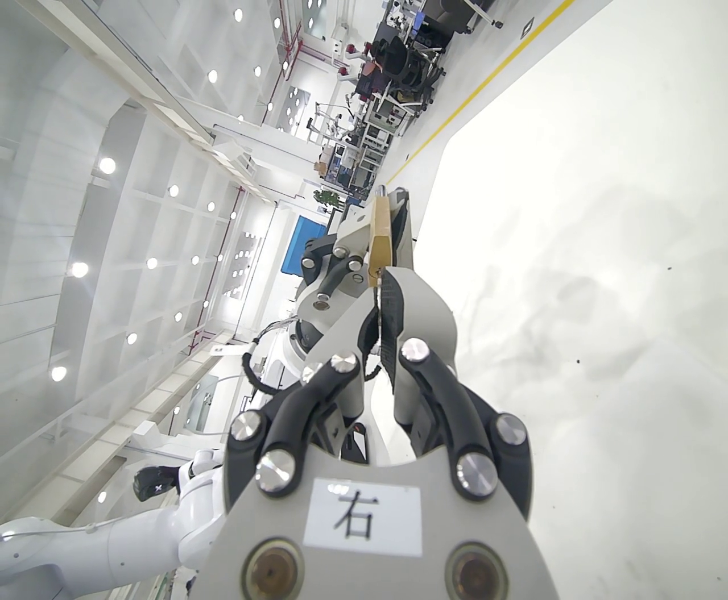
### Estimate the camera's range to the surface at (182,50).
320.1 cm

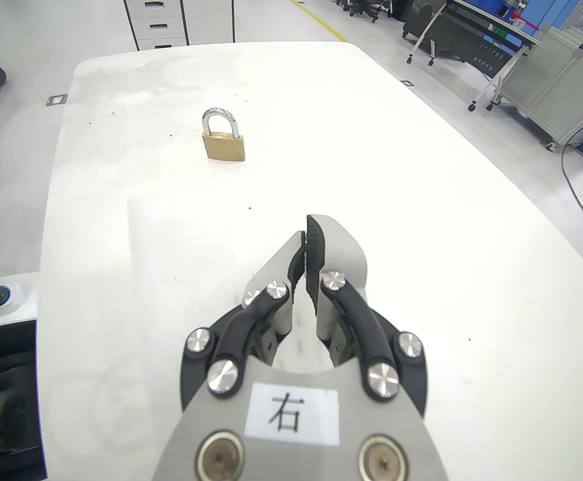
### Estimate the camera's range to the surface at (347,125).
33.9 cm

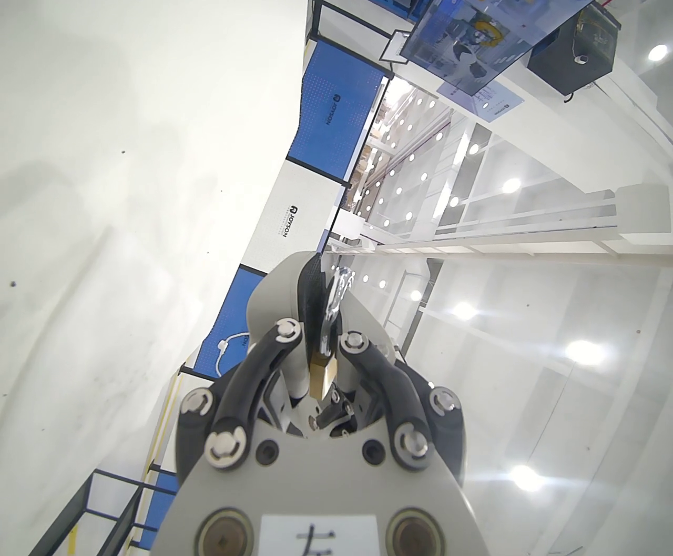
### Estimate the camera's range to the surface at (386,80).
297.1 cm

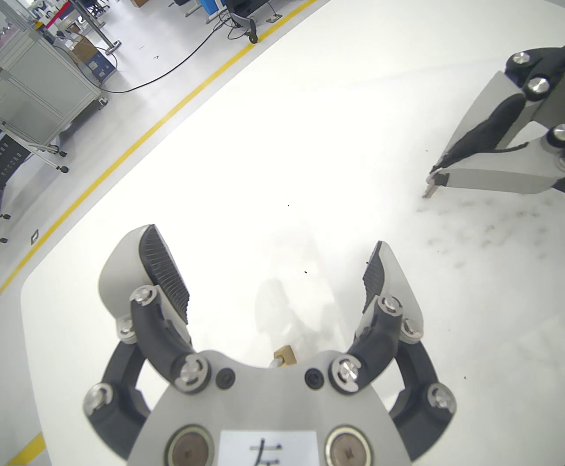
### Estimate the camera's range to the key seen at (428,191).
20.3 cm

